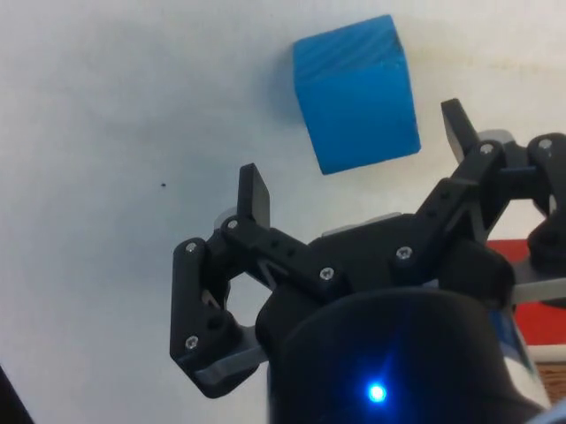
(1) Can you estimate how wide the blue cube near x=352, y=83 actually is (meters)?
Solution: 0.047 meters
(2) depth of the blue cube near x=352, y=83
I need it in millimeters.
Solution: 227 millimeters
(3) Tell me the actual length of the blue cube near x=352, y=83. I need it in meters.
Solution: 0.067 meters
